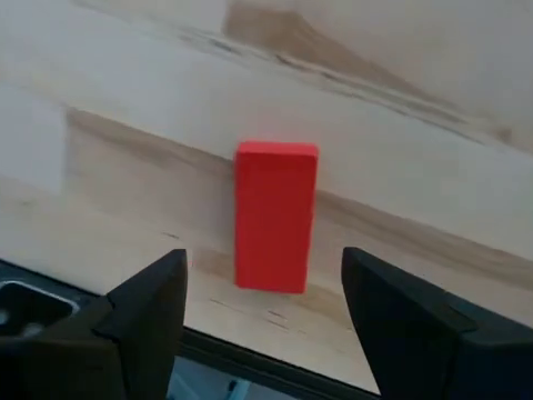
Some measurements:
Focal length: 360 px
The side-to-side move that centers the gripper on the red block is 4 mm right.
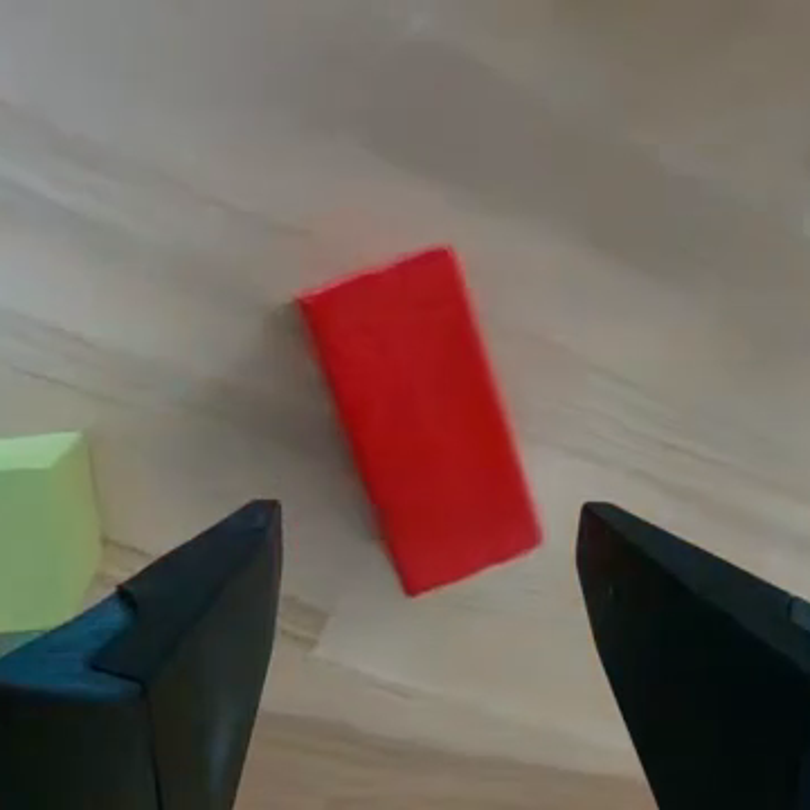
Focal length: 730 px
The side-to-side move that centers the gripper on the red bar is 3 mm left.
